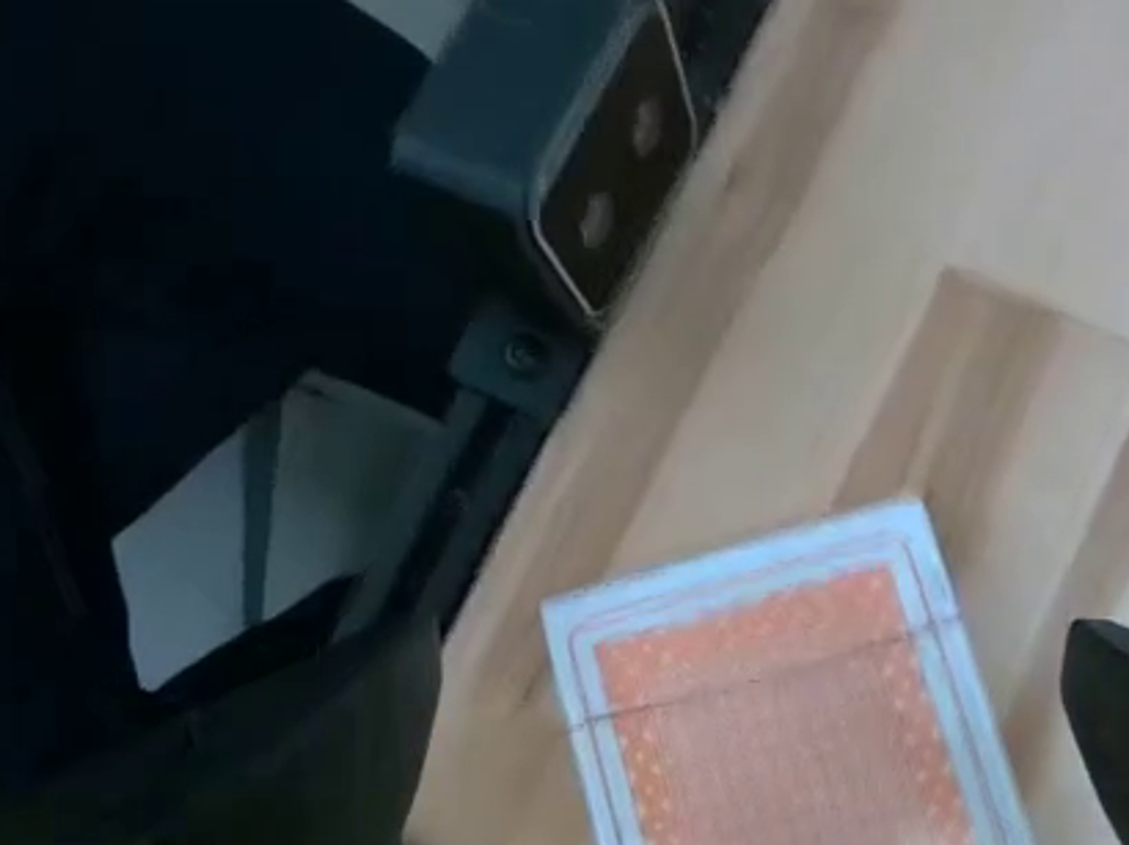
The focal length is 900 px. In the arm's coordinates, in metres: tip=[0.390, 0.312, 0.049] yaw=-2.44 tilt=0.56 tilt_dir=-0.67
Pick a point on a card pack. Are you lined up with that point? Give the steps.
Card pack: at (797, 758)
Going straight down, the gripper lands at: (763, 659)
Error right in the image ≈ 0.005 m
Error up in the image ≈ -0.016 m
Image right, in the arm's axes = (cos(yaw), sin(yaw)) = (cos(-2.44), sin(-2.44)) = (-0.764, -0.645)
Image up, in the arm's axes = (-sin(yaw), cos(yaw)) = (0.645, -0.764)
Move = error right * image right + error up * image up = 0.005 * (-0.764, -0.645) + (-0.016) * (0.645, -0.764) = (-0.014, 0.009) m
Target = tip + move = (0.390, 0.312) + (-0.014, 0.009) = (0.376, 0.321) m
Length of the move = sqrt((-0.014)^2 + 0.009^2) = 0.017 m
Lined up (within 0.02 m)? 0.017 < 0.02, so yes
